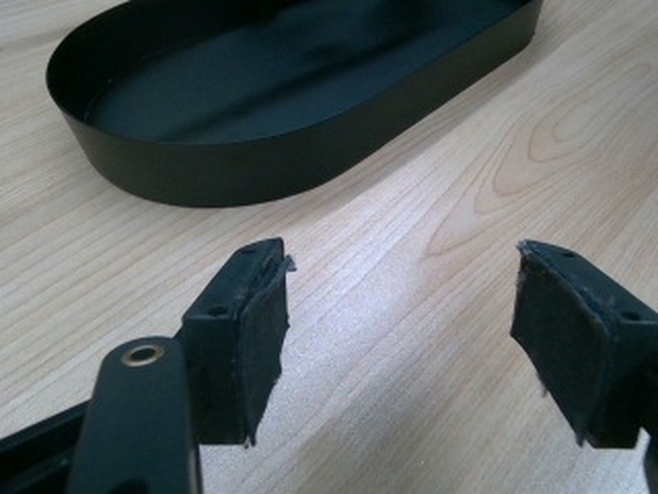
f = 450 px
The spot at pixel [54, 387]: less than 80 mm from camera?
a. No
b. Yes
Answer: a.
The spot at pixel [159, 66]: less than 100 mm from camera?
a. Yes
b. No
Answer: b.
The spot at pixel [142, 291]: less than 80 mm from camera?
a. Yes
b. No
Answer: b.
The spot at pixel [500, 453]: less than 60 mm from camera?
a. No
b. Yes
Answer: a.
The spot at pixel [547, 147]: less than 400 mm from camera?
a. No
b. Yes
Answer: b.
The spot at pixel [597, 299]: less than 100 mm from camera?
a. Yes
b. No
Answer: a.
